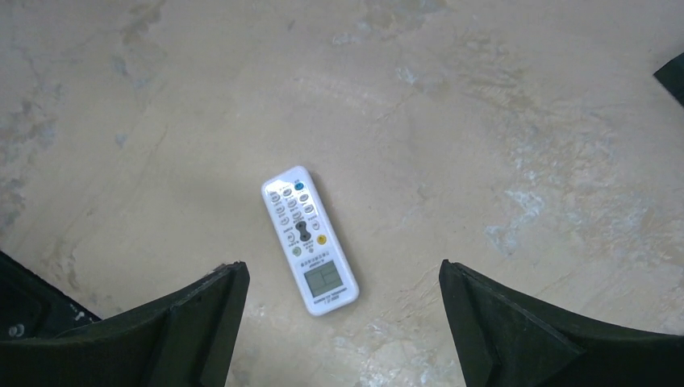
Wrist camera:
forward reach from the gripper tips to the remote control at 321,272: 8 centimeters
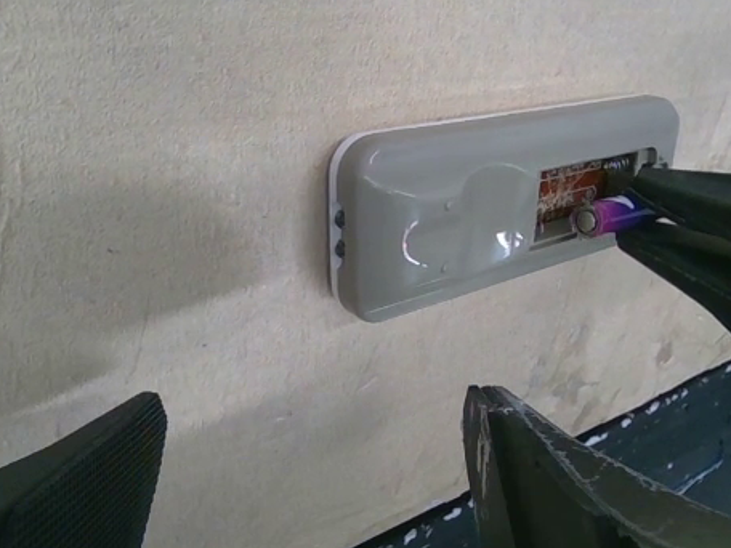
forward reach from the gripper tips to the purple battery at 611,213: 6 centimeters
